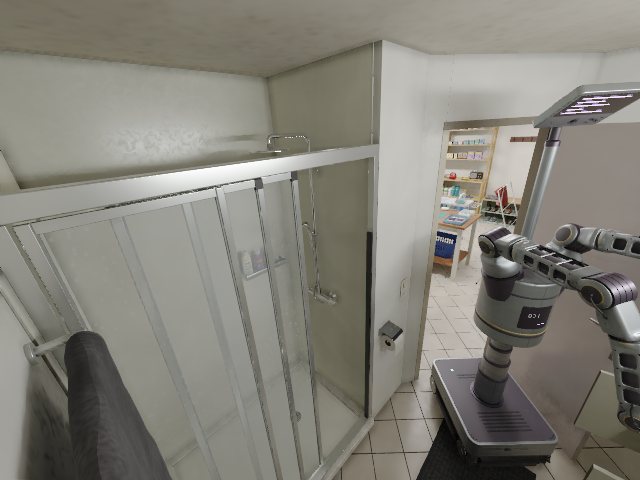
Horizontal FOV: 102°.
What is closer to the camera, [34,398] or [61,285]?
[34,398]

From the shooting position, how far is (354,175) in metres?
1.34

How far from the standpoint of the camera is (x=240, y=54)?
1113mm

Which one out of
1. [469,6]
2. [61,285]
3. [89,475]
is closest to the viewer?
[89,475]

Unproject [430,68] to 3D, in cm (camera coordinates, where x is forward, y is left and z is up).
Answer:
(133.3, -57.2, 88.7)

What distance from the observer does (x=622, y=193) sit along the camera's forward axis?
127.8 cm

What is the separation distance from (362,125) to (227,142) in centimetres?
80.3

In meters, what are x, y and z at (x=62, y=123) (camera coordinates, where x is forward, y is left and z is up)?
(1.038, 1.037, 0.469)

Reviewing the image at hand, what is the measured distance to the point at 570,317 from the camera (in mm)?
1589

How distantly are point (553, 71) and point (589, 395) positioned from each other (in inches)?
72.02

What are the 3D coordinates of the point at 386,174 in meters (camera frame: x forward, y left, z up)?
(1.289, -0.333, 0.328)

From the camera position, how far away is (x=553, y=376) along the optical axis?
1.74 metres

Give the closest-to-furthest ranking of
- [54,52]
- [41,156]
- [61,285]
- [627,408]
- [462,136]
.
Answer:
[61,285], [627,408], [54,52], [41,156], [462,136]

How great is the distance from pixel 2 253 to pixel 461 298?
372.4cm

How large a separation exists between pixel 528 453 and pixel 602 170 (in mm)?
1684

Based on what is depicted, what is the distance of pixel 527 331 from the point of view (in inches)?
54.07

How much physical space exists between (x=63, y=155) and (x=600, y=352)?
2814 millimetres

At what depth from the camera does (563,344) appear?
164.8 cm

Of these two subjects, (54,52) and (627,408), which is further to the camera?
(54,52)

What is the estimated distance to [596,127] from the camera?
137.2 centimetres

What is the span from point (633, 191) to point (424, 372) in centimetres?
187.3

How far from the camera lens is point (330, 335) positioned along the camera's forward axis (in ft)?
6.49

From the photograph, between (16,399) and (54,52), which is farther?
(54,52)
